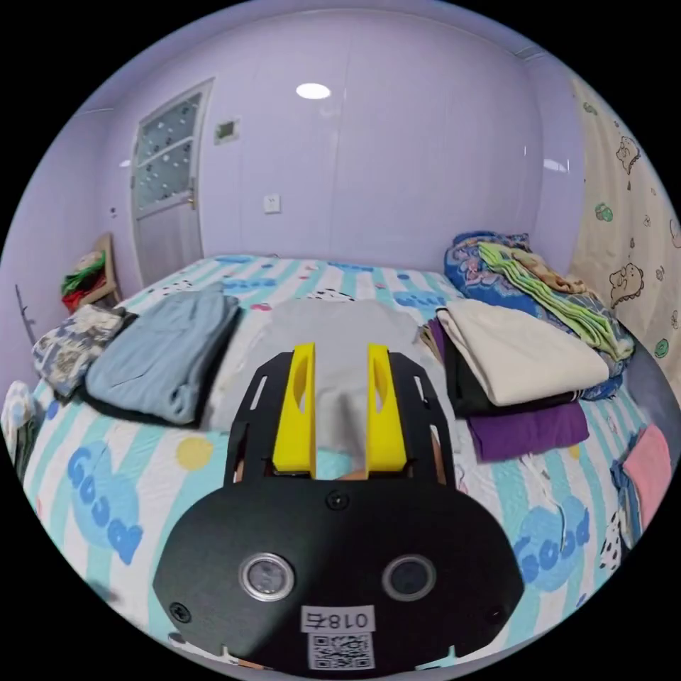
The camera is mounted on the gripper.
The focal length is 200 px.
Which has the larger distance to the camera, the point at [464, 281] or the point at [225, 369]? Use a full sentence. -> Given the point at [464, 281] and the point at [225, 369], the farther one from the lens is the point at [464, 281].
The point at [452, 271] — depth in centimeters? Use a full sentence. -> The point at [452, 271] lies at roughly 78.8 centimeters from the camera.
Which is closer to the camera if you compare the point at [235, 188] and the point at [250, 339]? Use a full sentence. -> Looking at the point at [235, 188] and the point at [250, 339], what sits nearer the lens is the point at [250, 339].
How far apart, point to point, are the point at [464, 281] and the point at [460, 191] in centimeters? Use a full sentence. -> The direct distance between the point at [464, 281] and the point at [460, 191] works out to 50.2 centimeters.
